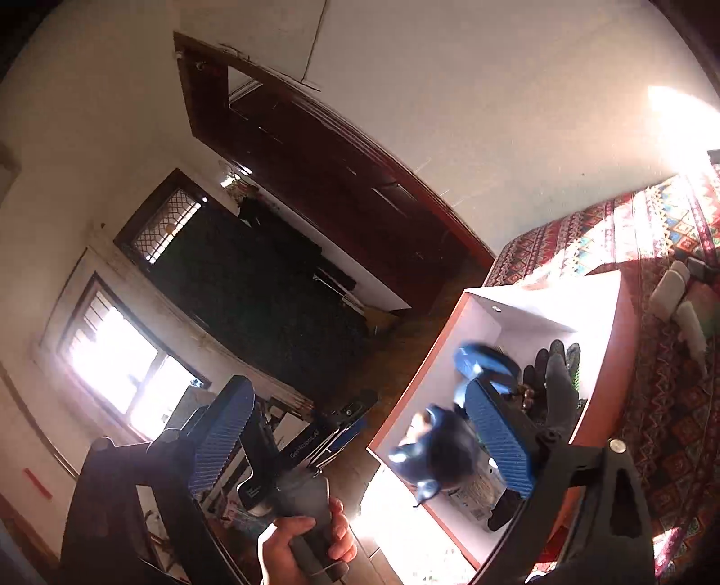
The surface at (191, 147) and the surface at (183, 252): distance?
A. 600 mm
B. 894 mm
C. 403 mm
B
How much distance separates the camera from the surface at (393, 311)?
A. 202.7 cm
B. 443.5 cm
A
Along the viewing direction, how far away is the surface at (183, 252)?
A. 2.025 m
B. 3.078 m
A
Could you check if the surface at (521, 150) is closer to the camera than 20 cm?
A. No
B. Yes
A
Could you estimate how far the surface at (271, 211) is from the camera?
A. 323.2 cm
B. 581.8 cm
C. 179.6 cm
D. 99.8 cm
C
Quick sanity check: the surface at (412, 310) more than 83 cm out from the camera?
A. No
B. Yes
B
